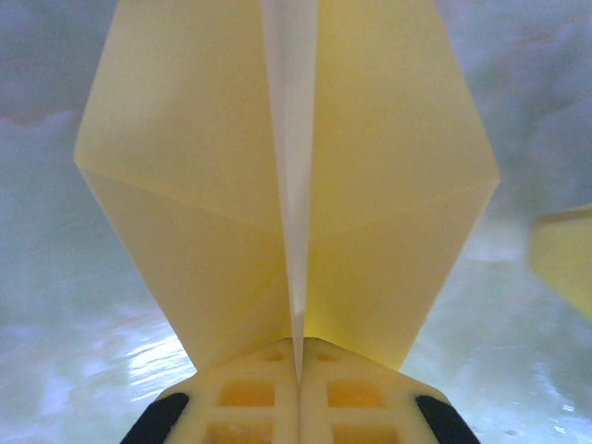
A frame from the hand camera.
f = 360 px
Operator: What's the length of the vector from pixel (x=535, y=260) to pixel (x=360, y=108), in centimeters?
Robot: 8.0cm.
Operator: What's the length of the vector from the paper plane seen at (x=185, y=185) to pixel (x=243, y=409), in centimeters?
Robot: 4.8cm.
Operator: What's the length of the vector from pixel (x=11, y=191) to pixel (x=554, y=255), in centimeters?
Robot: 16.0cm.
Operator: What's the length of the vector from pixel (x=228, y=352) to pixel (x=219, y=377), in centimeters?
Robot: 2.5cm.
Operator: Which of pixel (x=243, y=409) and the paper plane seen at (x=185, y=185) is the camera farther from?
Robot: The paper plane seen at (x=185, y=185).
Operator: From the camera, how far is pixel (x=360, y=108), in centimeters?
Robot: 8.0cm.
